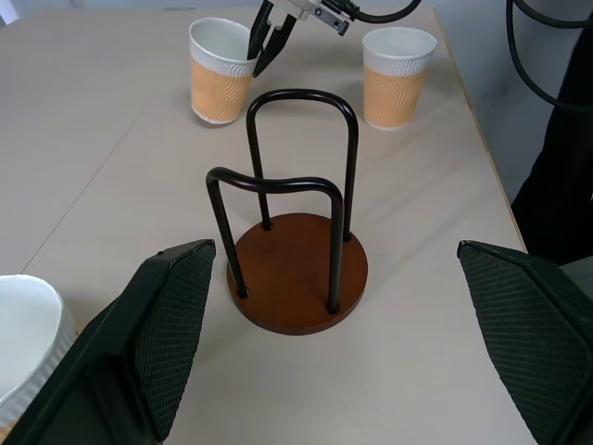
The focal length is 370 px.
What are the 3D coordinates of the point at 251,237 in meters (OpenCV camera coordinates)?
(-0.035, 0.011, 0.288)

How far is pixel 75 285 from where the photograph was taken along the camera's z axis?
286 millimetres

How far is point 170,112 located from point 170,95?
0.038 m

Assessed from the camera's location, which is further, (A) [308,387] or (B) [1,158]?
(B) [1,158]

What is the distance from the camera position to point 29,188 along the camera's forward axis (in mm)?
359

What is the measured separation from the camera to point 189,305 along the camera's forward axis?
84 millimetres

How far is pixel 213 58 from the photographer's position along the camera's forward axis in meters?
0.345

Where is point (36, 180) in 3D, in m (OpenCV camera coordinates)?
(-0.264, -0.045, 0.367)

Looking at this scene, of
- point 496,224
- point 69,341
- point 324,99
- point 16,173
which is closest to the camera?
point 69,341

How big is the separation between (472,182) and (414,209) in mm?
68

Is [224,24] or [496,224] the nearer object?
[496,224]

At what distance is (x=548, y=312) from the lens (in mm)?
68

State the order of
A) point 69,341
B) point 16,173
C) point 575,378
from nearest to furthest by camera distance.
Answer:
point 575,378
point 69,341
point 16,173

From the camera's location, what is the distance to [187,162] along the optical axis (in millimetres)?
373

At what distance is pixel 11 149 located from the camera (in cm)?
40.4

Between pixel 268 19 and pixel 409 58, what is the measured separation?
0.138 meters

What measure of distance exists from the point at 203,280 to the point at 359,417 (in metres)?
0.166

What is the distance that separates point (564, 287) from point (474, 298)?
2.8 cm

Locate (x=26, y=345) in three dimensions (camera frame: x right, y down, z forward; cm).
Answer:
(-11.5, 5.2, 15.4)

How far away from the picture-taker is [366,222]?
0.309 meters

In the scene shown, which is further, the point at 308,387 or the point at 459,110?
the point at 459,110

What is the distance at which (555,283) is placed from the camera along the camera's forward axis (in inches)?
2.79

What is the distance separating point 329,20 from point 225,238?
0.831 feet
